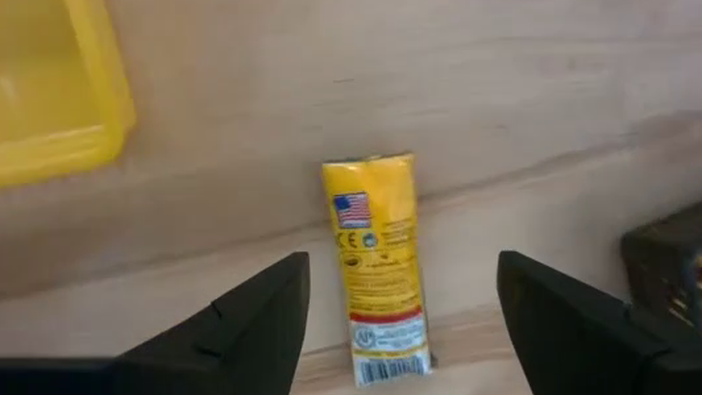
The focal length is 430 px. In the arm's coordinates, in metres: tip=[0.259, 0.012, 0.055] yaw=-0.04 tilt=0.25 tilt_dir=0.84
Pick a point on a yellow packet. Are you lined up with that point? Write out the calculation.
Yellow packet: at (376, 267)
Spot straight below the gripper: (373, 221)
Offset right in the image ≈ 0.001 m
Offset up in the image ≈ -0.018 m
Image right, in the arm's axes = (cos(yaw), sin(yaw)) = (cos(-0.04), sin(-0.04)) = (0.999, -0.040)
Image up, in the arm's axes = (-sin(yaw), cos(yaw)) = (0.040, 0.999)
Move = offset right × image right + offset up × image up = 0.001 × (0.999, -0.040) + (-0.018) × (0.040, 0.999) = (0.000, -0.018) m
Goal = tip + move = (0.259, 0.012) + (0.000, -0.018) = (0.259, -0.006) m
Length of the move = √(0.000² + (-0.018)²) = 0.018 m
Lined up (within 0.02 m)? 0.018 < 0.02, so yes
